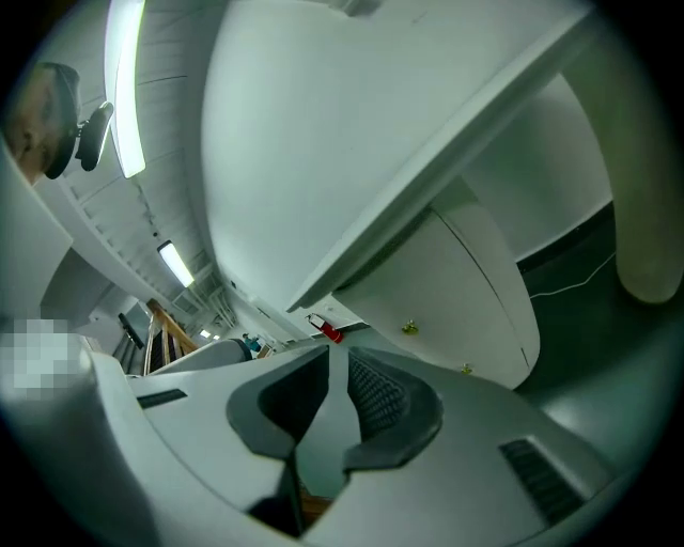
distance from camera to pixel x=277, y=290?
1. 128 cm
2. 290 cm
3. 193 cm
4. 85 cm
3
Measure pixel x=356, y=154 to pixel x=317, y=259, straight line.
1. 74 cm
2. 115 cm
1
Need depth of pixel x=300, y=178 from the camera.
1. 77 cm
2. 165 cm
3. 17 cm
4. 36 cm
1
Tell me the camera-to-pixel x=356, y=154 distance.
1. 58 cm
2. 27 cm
1
